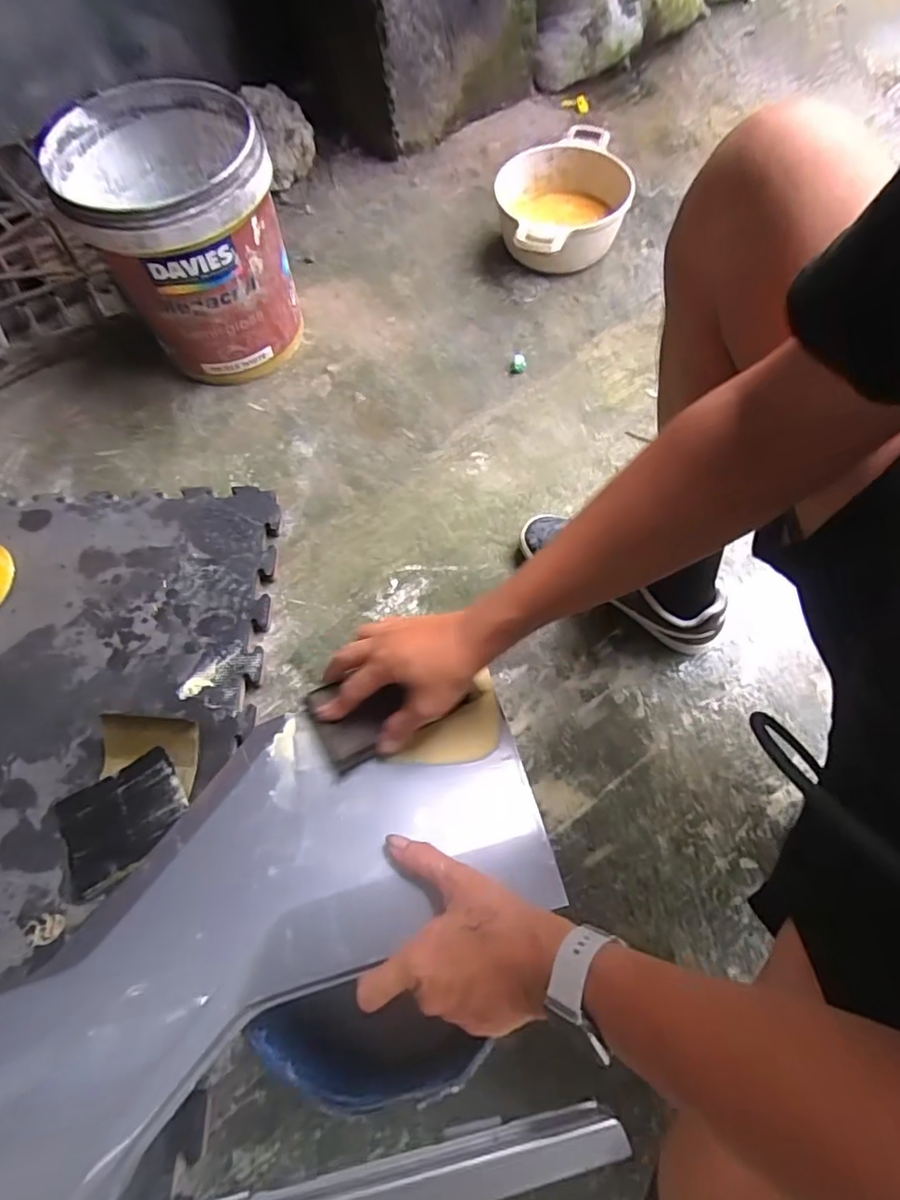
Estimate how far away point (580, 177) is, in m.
1.024
